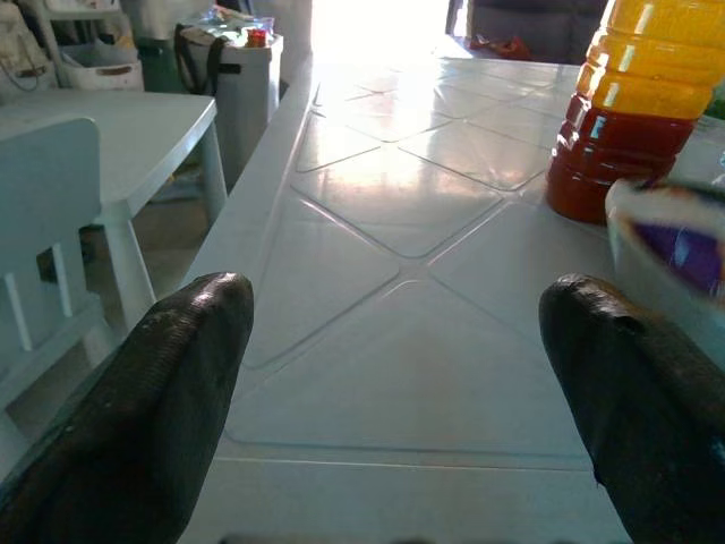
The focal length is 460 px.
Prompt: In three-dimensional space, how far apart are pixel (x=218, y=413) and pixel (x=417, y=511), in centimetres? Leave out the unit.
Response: 6.7

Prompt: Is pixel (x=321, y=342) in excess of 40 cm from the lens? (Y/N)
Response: N.

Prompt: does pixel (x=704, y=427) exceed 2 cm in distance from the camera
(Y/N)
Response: Y.

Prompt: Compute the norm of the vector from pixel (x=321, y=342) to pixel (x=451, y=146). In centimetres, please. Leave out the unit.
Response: 25.7

